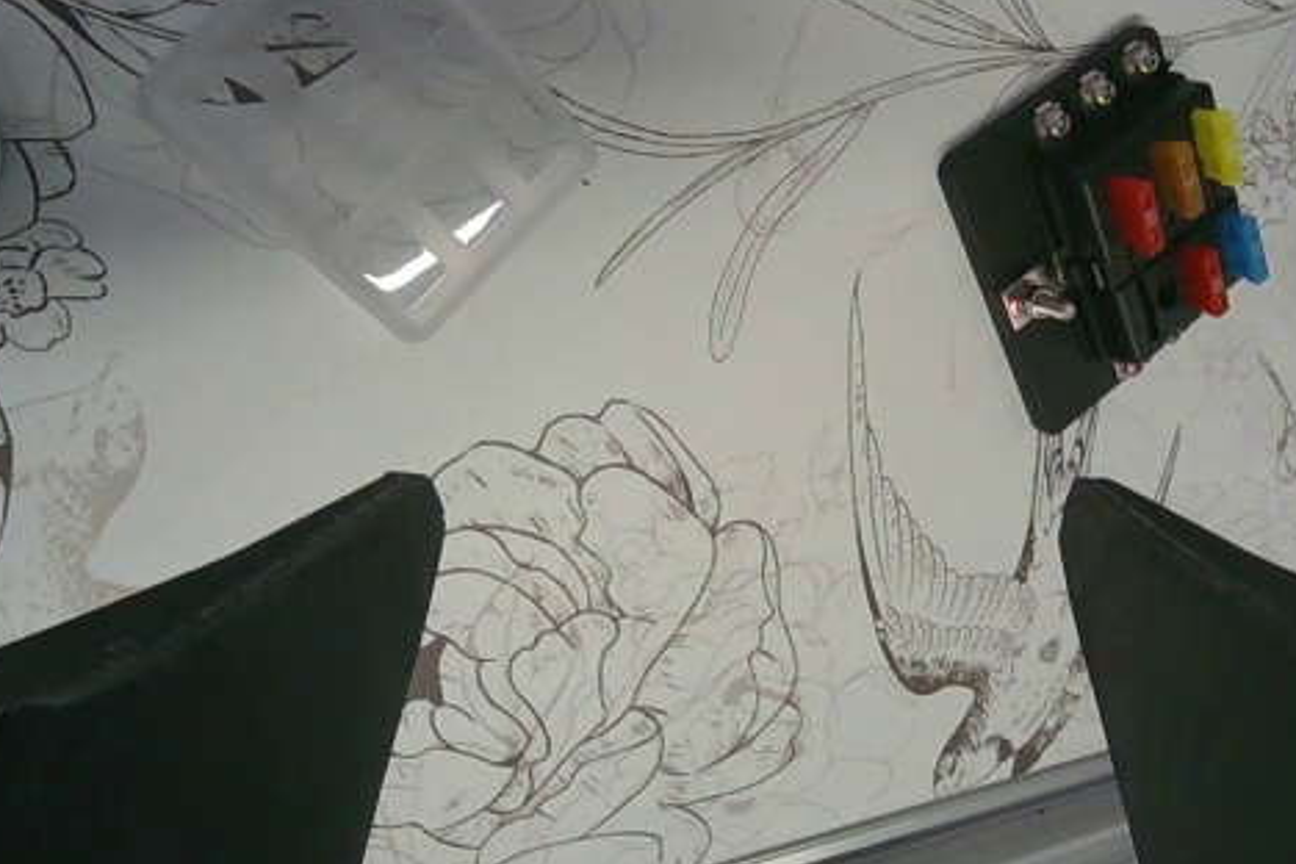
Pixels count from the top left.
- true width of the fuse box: 7.1cm.
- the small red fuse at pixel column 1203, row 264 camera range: 26.6cm.
